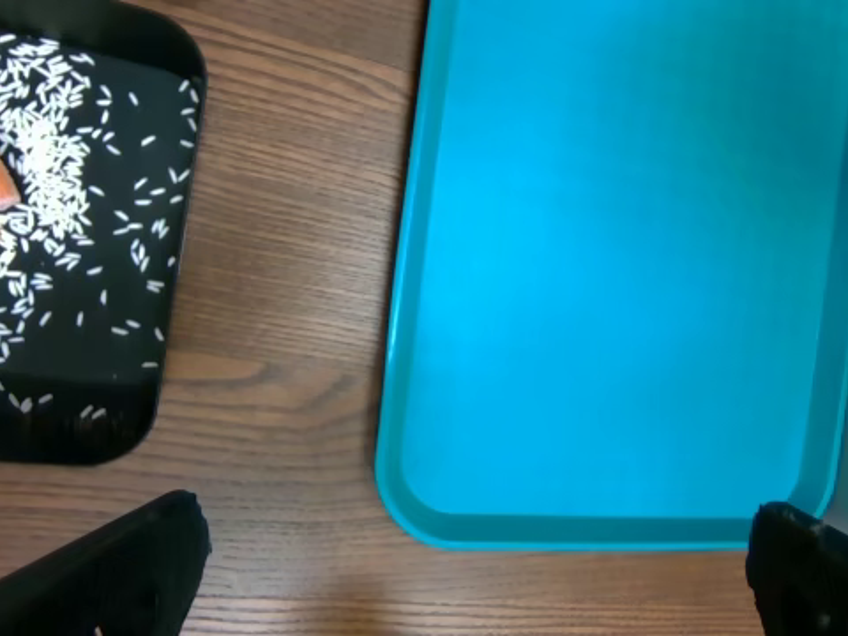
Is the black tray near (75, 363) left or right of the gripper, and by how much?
Seen from the wrist camera, the black tray near (75, 363) is offset from the fingertips by 0.184 meters to the left.
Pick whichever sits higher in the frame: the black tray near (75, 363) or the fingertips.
In the frame, the black tray near (75, 363) appears higher than the fingertips.
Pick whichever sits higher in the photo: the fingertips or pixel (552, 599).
In the photo, the fingertips appear higher than pixel (552, 599).
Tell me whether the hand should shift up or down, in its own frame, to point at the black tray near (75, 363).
To aim directly at the black tray near (75, 363), the end effector must shift, in its own frame, down.
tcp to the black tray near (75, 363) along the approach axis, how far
Only counting the approach direction, the black tray near (75, 363) is forward of the fingertip plane by 0.153 meters.
